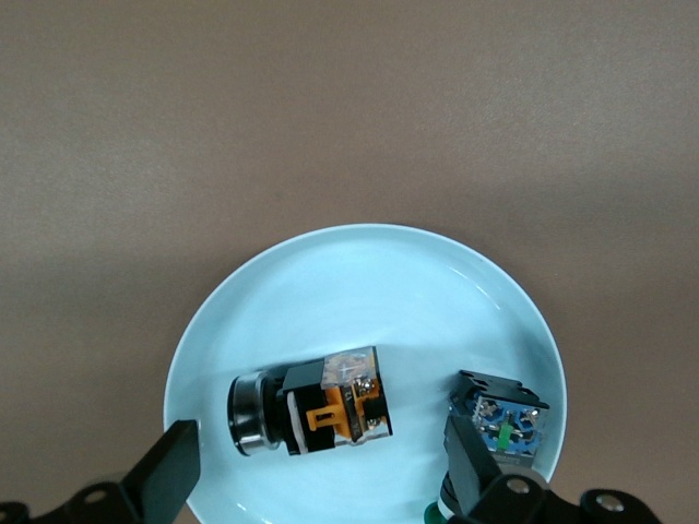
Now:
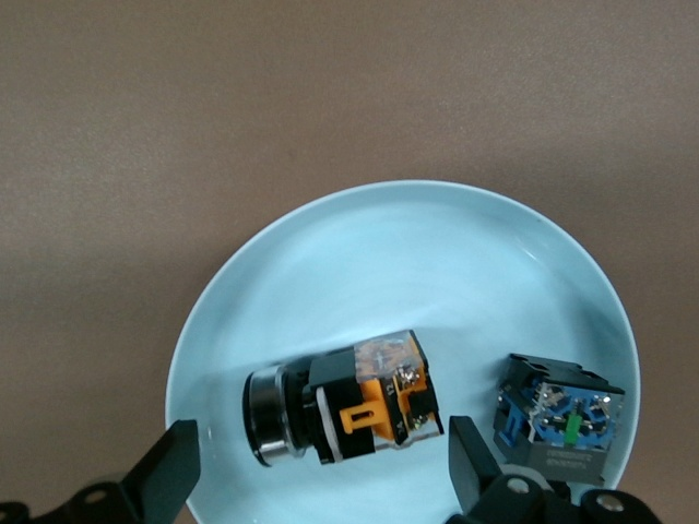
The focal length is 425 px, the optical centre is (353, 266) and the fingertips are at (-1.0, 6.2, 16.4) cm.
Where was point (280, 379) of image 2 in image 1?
[259, 383]
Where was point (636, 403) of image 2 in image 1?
[563, 415]
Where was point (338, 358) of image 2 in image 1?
[309, 368]
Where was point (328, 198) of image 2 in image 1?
[306, 235]
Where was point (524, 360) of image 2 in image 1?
[470, 376]
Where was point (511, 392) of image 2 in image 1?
[458, 403]
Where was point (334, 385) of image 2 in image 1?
[302, 390]
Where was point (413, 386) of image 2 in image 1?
[368, 394]
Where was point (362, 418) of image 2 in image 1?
[324, 418]
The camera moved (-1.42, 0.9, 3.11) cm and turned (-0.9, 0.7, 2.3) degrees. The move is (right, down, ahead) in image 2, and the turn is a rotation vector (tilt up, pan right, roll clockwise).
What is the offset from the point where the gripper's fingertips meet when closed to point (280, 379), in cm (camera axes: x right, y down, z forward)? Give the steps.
In image 1: (259, 383)
Lens distortion: small
Without the rotation = (259, 383) rotated by (0.9, -0.7, -2.3) degrees = (259, 380)
Disparity in x = 259 - 280 = -21 px
Pixels from centre = 259 - 353 = -94 px
Depth = (focal length * move right - pixels from centre * move ahead) / disparity = (425 * (-1.42) - (-94) * 3.11) / (-21) = (-603.5 - (-292.34)) / (-21) = -311.16 / (-21) = 14.8 cm
Right of the camera = (x - centre x) * depth / focal length = (280 - 353) * 14.8 / 425 = -2.5 cm
Down from the camera = (y - centre y) * depth / focal length = (379 - 266) * 14.8 / 425 = 3.9 cm
Offset = (right, down, depth) - fingertips = (-2.5, 3.9, 14.8) - (-1.0, 6.2, 16.4) = (-1.5, -2.3, -1.6) cm
Would the fingertips close on that exact spot? no
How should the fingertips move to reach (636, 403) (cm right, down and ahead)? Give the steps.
In image 1: (563, 415)
Lens distortion: small
Without the rotation = (563, 415) rotated by (0.9, -0.7, -2.3) degrees = (561, 398)
Disparity in x = 561 - 636 = -75 px
Pixels from centre = 561 - 353 = 208 px
Depth = (focal length * move right - pixels from centre * move ahead) / disparity = (425 * (-1.42) - 208 * 3.11) / (-75) = (-603.5 - 646.88) / (-75) = -1250.38 / (-75) = 16.7 cm
Right of the camera ≈ 11.3 cm
Down from the camera ≈ 5.4 cm
Offset = (right, down, depth) - fingertips = (11.3, 5.4, 16.7) - (-1.0, 6.2, 16.4) = (12.3, -0.8, 0.3) cm
Would the fingertips close on that exact spot? no
